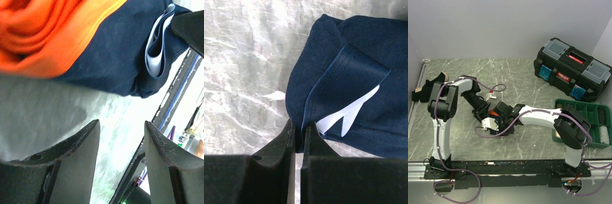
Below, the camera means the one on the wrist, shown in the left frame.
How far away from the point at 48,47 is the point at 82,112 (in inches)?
3.14

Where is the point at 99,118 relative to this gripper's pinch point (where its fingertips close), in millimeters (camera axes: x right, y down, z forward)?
(-18, -3, 28)

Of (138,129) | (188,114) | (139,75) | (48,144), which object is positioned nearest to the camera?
(48,144)

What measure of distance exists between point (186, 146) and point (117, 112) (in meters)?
0.94

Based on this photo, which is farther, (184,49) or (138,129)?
(138,129)

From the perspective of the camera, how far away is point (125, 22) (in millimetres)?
118

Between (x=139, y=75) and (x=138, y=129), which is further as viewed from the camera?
(x=138, y=129)

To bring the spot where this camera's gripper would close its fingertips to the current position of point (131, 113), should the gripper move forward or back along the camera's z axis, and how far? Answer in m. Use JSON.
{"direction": "forward", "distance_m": 0.081}

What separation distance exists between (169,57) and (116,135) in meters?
0.11

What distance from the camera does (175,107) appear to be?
395mm

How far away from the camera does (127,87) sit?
165 mm

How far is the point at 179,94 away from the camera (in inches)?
14.39

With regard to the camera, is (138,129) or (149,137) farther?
(138,129)

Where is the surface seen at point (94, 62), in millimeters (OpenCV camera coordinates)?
(-4, -24, 113)

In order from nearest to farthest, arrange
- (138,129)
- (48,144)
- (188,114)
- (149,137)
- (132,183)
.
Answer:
(149,137)
(48,144)
(138,129)
(132,183)
(188,114)

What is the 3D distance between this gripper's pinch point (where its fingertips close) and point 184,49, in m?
0.10

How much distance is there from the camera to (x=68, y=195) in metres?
0.07

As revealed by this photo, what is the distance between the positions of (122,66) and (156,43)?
41 mm

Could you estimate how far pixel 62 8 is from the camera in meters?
0.08

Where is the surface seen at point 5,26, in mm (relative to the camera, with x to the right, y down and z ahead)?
(-35, -28, 74)

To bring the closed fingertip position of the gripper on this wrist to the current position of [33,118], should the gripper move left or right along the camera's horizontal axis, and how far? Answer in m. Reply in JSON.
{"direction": "left", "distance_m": 0.057}

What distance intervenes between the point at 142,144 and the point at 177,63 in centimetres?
15.9

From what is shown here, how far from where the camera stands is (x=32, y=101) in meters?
0.11

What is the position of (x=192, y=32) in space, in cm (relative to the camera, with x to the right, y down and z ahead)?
(8.2, -6.3, 15.6)

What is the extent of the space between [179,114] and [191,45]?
349mm

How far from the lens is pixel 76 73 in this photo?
0.11 meters

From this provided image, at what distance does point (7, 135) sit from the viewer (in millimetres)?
109
